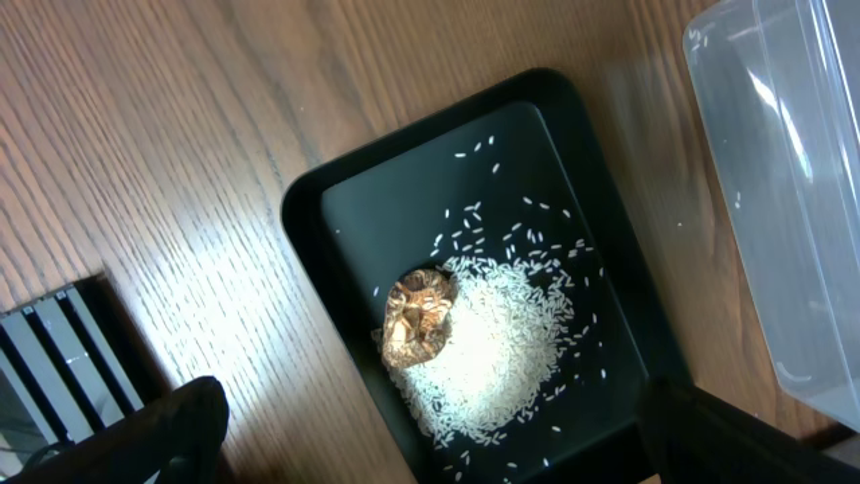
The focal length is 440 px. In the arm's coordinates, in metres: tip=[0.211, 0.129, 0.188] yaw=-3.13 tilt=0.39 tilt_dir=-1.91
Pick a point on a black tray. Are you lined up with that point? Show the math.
Black tray: pixel (366, 206)
Where the gripper would land: (390, 266)
Error right in the image ≈ -0.016 m
Error up in the image ≈ 0.039 m
Image right, in the arm's axes = (cos(yaw), sin(yaw)) = (cos(-3.13), sin(-3.13)) = (-1.000, -0.012)
Image up, in the arm's axes = (-sin(yaw), cos(yaw)) = (0.012, -1.000)
Move = error right * image right + error up * image up = -0.016 * (-1.000, -0.012) + 0.039 * (0.012, -1.000) = (0.016, -0.039) m
Goal = tip + move = (0.211, 0.129) + (0.016, -0.039) = (0.227, 0.090) m
Distance to move = sqrt(0.016^2 + (-0.039)^2) = 0.042 m
Lined up (within 0.02 m)? 0.042 >= 0.02, so no
